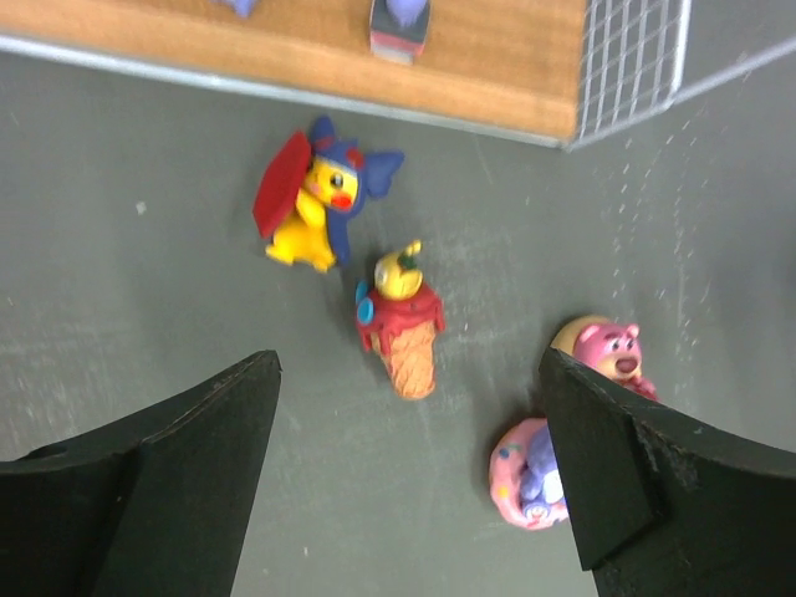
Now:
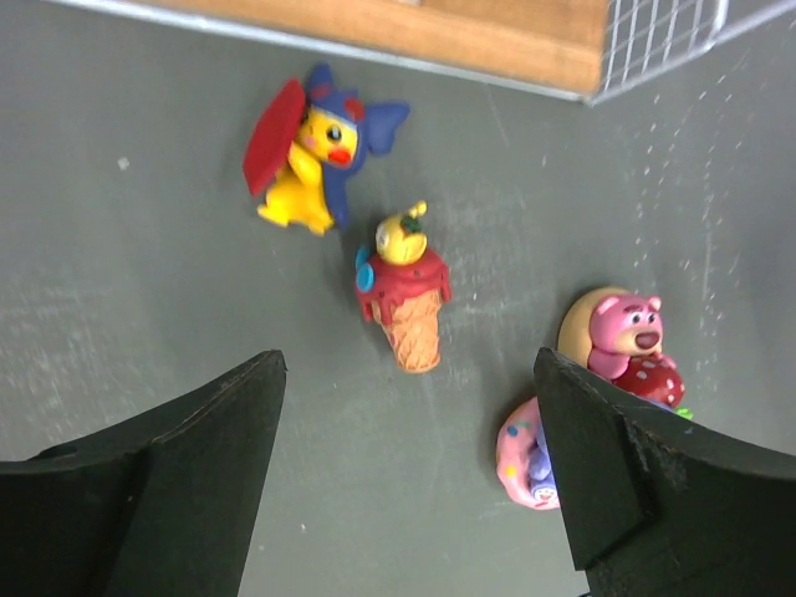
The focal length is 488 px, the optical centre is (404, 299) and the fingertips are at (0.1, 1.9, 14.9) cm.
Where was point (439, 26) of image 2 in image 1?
[430, 83]
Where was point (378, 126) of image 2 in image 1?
[376, 172]
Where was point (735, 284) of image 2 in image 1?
[707, 312]
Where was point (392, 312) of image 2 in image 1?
[390, 343]
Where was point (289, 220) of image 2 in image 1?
[294, 259]
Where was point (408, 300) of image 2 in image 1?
[405, 331]
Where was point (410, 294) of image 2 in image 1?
[407, 325]
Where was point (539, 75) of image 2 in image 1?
[520, 124]
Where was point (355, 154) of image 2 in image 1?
[355, 199]
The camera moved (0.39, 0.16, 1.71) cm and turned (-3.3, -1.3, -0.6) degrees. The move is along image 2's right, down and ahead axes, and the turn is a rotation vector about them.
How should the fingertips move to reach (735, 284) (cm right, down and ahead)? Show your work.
In image 1: (707, 312)
Lens distortion: small
With the camera's turn undone = (707, 312) rotated by (3.3, 1.3, 0.6) degrees = (723, 287)
Shift in x = 723 - 735 = -12 px
Pixels from centre = 723 - 404 = 319 px
Depth = (focal length · move right - pixels from centre · move ahead) / shift = (488 · 0.39 - 319 · 1.71) / (-12) = (190.32 - 545.49) / (-12) = -355.17 / (-12) = 29.6 cm
Right of the camera ≈ 20.4 cm
Down from the camera ≈ -0.9 cm
Offset = (right, down, depth) - fingertips = (20.4, -0.9, 29.6) - (0.1, 1.9, 14.9) = (20.3, -2.8, 14.7) cm
If I closed now, would that point be between the fingertips? no
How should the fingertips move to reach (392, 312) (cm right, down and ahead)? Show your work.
In image 1: (390, 343)
Lens distortion: small
With the camera's turn undone = (390, 343) rotated by (3.3, 1.3, 0.6) degrees = (401, 315)
Shift in x = 401 - 392 = 9 px, too small to triangulate
Depth ≈ 20.6 cm
Right of the camera = (x - centre x) · depth / focal length = (392 - 404) · 20.6 / 488 = -0.5 cm
Down from the camera = (y - centre y) · depth / focal length = (312 - 299) · 20.6 / 488 = 0.5 cm
Offset = (right, down, depth) - fingertips = (-0.5, 0.5, 20.6) - (0.1, 1.9, 14.9) = (-0.6, -1.4, 5.7) cm
If I closed now, would that point be between the fingertips? no
